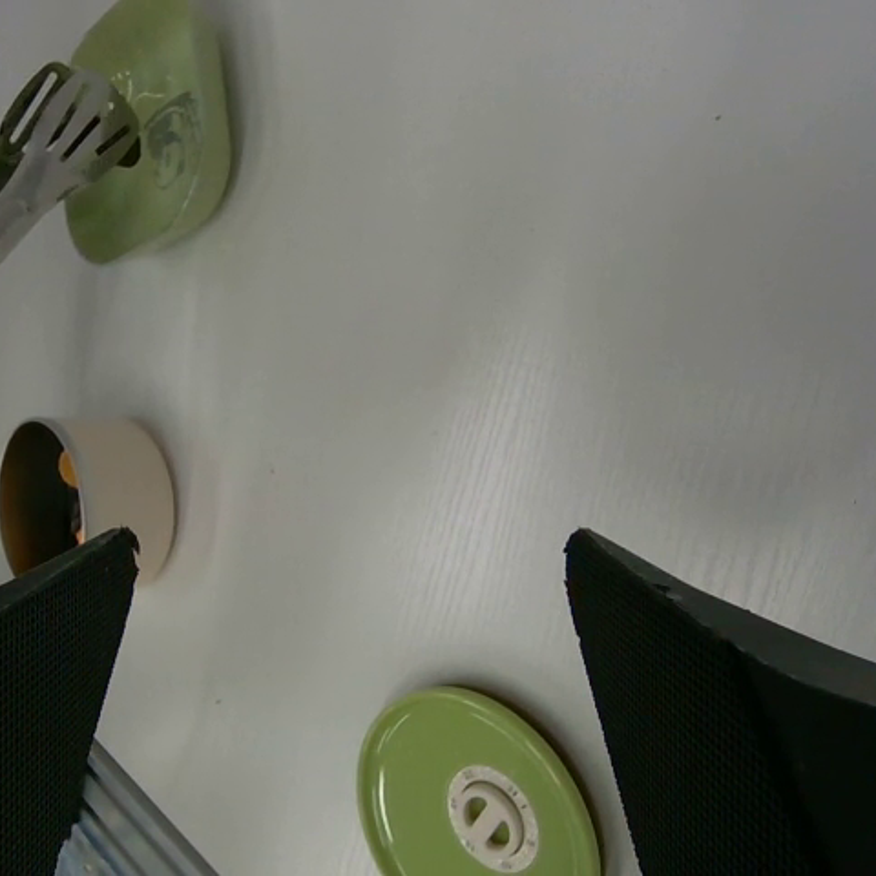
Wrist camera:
| closer to TCP (the green lid at (466, 794)/the pale green dish at (154, 46)) | green lid |
